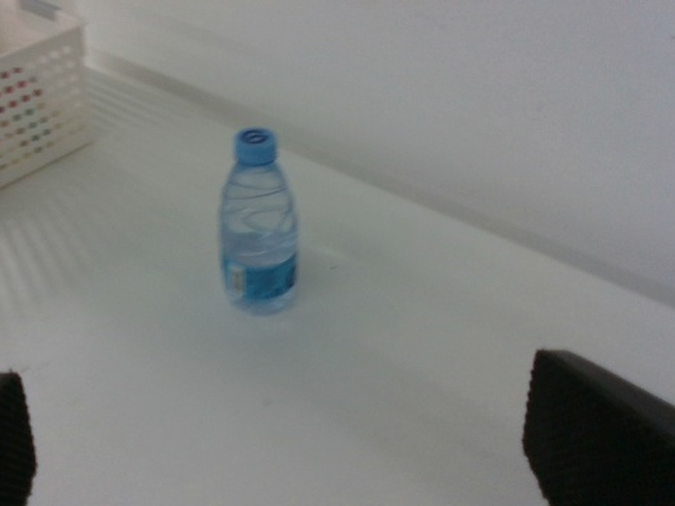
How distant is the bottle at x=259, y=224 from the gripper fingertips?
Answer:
392 mm
